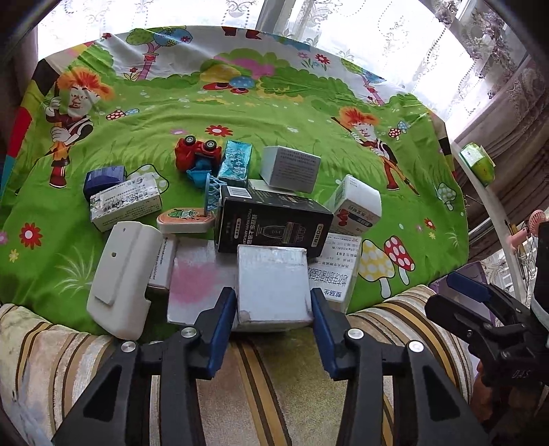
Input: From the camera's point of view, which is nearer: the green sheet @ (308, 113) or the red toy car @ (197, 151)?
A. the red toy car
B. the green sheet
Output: A. the red toy car
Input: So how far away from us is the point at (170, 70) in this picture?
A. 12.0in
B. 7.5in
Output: A. 12.0in
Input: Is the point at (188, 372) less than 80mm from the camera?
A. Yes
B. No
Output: A. Yes
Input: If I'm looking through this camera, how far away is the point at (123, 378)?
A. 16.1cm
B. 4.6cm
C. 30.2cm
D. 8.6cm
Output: B. 4.6cm
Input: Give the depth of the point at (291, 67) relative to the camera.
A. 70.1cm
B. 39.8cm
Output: B. 39.8cm
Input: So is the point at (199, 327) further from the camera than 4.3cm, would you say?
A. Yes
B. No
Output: A. Yes
